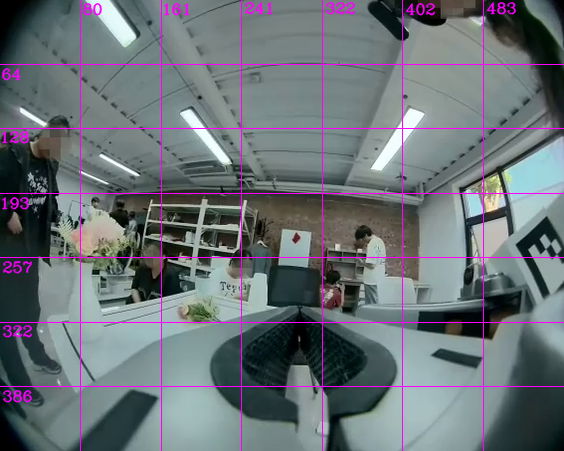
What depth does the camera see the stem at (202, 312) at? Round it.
47 centimetres

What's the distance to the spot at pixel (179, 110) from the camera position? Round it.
172 centimetres

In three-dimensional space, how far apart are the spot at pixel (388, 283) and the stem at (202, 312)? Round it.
147 centimetres

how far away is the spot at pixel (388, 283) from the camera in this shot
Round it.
116 centimetres

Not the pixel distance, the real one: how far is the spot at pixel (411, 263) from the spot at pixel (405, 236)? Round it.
63 centimetres

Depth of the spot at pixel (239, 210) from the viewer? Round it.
291 centimetres

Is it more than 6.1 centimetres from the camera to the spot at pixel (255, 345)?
yes

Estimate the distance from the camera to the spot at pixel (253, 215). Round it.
329 centimetres

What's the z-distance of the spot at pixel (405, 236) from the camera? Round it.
277 centimetres

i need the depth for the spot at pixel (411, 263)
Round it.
262 centimetres

